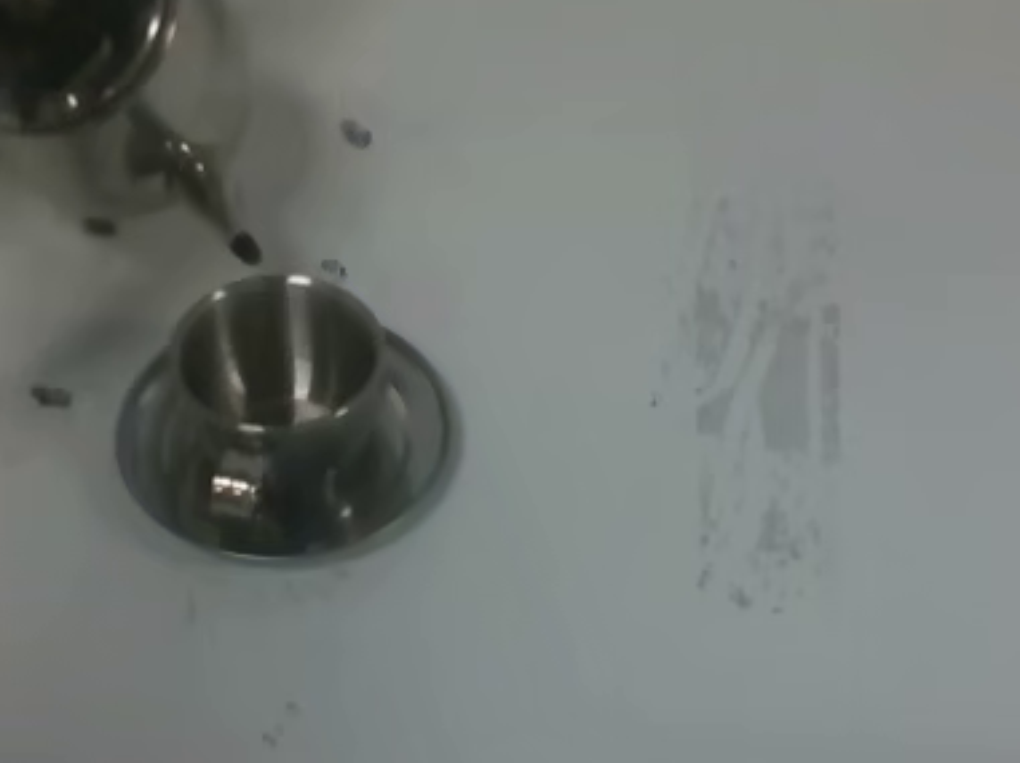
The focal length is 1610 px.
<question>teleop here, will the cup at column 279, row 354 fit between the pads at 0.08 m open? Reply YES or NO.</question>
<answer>YES</answer>
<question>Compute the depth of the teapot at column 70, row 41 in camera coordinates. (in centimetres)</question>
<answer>38.5 cm</answer>
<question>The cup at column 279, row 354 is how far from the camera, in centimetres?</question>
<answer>45.5 cm</answer>
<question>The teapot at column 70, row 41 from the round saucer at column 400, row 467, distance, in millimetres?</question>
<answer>142 mm</answer>
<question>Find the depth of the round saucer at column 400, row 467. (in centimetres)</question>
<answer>45.2 cm</answer>
